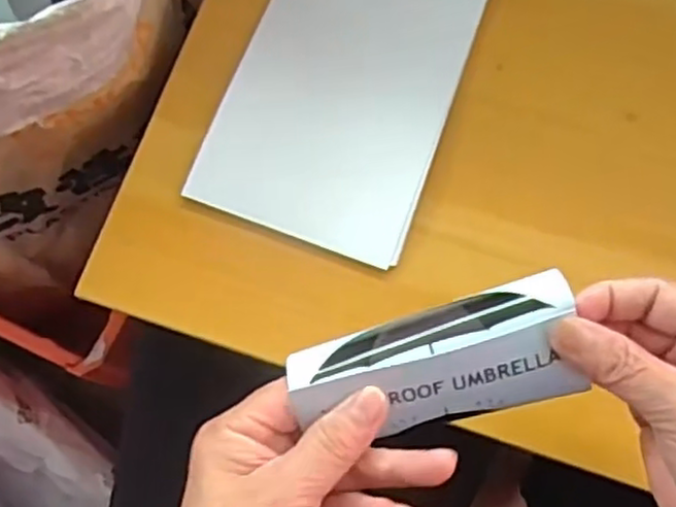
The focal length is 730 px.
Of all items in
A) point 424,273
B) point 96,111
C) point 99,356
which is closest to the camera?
point 424,273

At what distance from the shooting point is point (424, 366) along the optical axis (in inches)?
11.47

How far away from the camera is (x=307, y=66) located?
1.327 feet

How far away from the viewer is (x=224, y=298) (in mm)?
387

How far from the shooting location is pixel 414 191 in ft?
1.299

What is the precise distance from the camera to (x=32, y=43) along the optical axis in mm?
338

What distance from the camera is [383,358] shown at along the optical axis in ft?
0.966

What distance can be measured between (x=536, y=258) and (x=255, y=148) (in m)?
0.164

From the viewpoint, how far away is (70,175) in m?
0.494

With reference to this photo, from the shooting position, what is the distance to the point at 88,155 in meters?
0.482

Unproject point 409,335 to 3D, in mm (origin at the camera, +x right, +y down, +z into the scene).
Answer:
(29, 34, 299)

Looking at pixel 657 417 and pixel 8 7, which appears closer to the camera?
pixel 657 417

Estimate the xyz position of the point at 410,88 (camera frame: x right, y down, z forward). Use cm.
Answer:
(4.0, -9.2, 40.6)

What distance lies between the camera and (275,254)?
1.296ft

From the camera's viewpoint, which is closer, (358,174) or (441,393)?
(441,393)

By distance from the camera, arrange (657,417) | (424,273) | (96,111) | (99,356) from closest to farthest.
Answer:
(657,417), (424,273), (96,111), (99,356)

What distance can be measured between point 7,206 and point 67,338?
0.321 meters

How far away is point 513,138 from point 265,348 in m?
0.183

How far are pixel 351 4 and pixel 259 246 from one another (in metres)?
0.146

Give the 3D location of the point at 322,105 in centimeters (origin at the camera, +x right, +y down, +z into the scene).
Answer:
(-0.9, -8.2, 40.3)

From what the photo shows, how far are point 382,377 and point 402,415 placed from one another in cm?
2.0

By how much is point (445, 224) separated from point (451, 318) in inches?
4.05

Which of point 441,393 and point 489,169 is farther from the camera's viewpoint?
point 489,169
